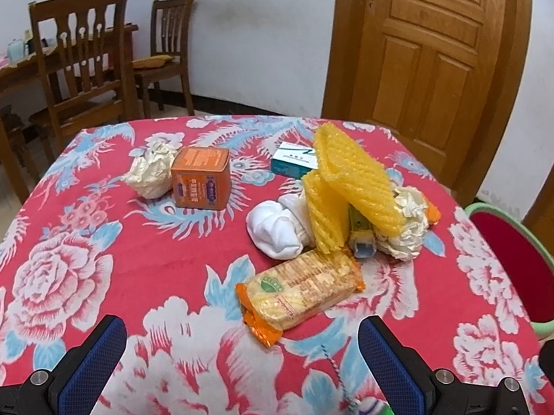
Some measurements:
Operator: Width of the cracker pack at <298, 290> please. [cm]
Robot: I'd estimate 4.2 cm.
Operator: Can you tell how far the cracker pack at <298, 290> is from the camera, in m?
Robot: Somewhere near 0.177 m.
